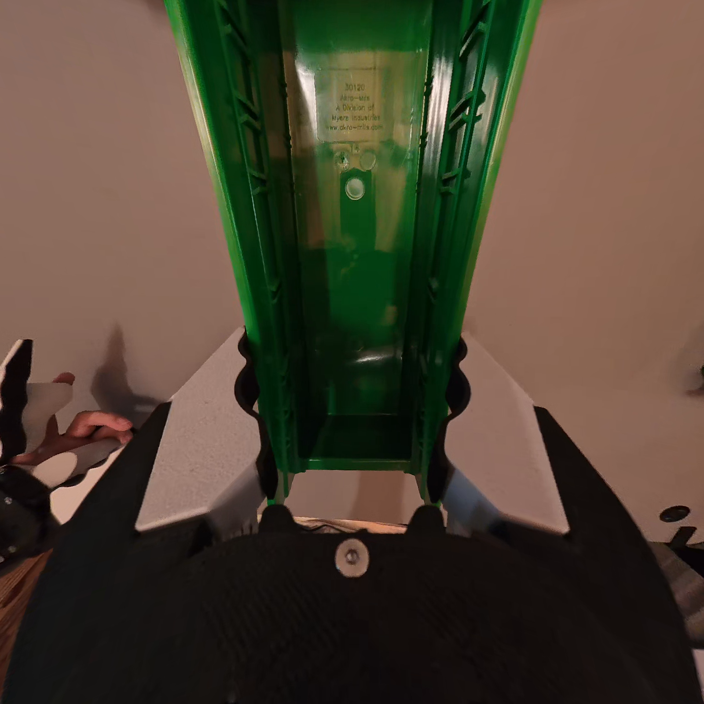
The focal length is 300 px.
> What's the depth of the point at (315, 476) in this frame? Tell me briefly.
The camera is separated from the point at (315, 476) by 39.0cm.
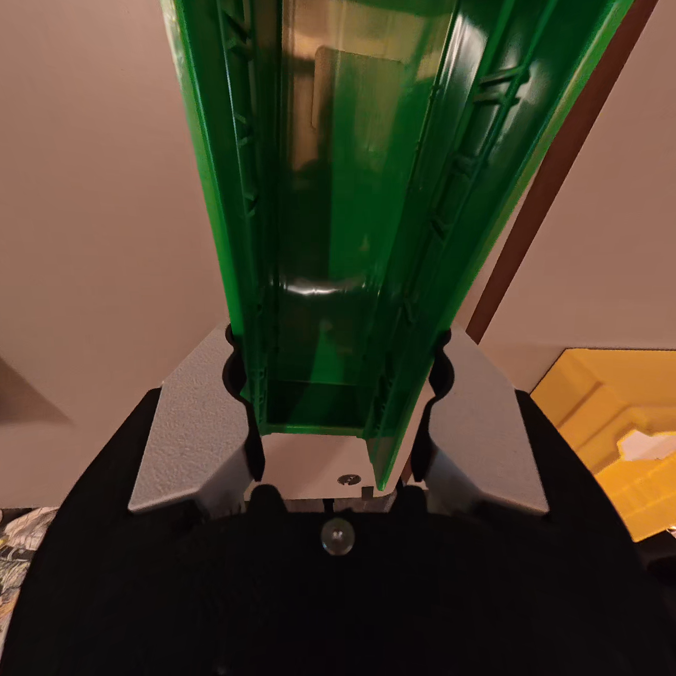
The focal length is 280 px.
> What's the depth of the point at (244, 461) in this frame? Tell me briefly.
The camera is separated from the point at (244, 461) by 7.0cm.
